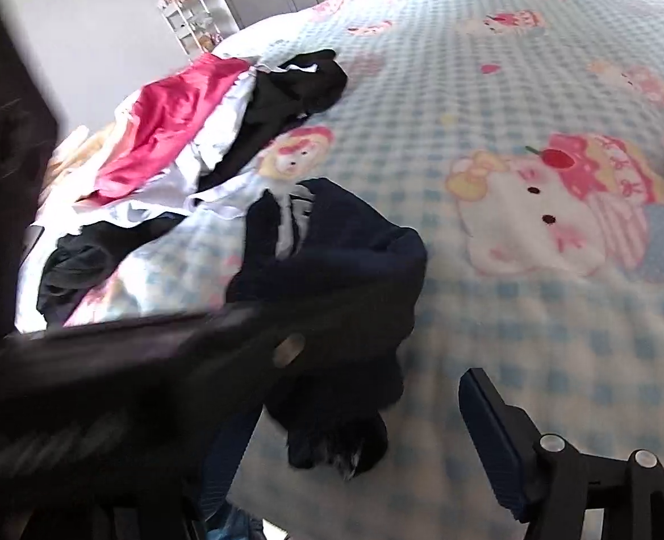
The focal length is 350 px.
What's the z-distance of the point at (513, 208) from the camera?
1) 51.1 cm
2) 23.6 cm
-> 2
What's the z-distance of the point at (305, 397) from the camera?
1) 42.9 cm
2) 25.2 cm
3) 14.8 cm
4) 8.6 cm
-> 3
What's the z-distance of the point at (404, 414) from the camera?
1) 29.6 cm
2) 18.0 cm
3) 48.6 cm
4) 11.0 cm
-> 2
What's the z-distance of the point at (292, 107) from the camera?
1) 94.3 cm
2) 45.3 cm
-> 2
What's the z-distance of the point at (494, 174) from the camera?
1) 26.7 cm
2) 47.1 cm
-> 1
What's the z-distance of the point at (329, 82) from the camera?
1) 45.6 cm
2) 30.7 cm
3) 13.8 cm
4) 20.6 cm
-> 1
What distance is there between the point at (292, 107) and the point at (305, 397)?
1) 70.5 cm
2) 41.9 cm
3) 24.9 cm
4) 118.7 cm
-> 2
